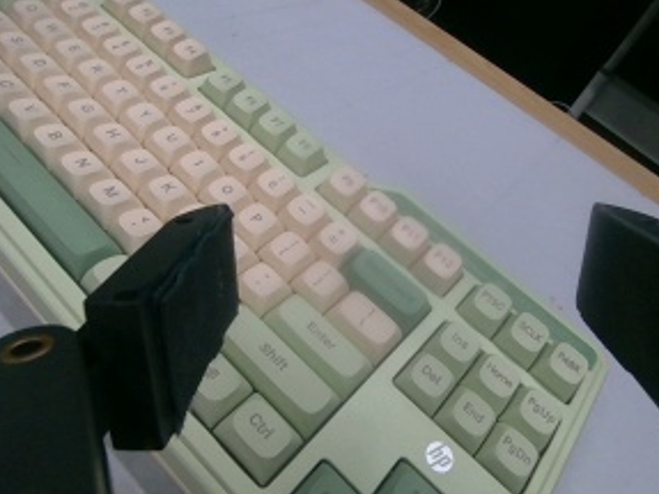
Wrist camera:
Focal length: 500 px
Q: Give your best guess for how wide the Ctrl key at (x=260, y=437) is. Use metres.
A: 0.022 m
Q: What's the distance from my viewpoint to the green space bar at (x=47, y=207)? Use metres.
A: 0.180 m
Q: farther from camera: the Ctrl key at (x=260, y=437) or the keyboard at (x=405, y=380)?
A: the keyboard
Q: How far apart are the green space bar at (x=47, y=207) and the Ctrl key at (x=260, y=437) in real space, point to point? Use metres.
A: 0.114 m
